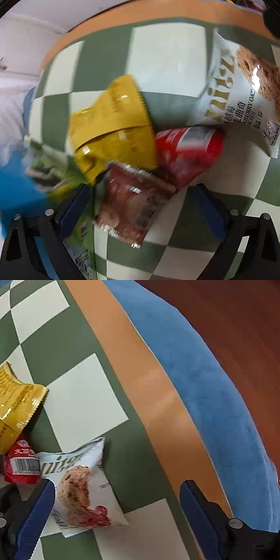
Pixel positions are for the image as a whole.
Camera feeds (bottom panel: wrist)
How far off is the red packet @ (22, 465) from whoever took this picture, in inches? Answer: Around 6.8 inches
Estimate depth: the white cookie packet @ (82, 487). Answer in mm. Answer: Around 158 millimetres
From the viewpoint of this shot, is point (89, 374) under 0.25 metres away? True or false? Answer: True
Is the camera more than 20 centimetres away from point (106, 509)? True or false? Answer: False
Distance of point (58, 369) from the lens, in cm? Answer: Around 19.3 centimetres
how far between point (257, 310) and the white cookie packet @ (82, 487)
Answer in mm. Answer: Around 1265 millimetres
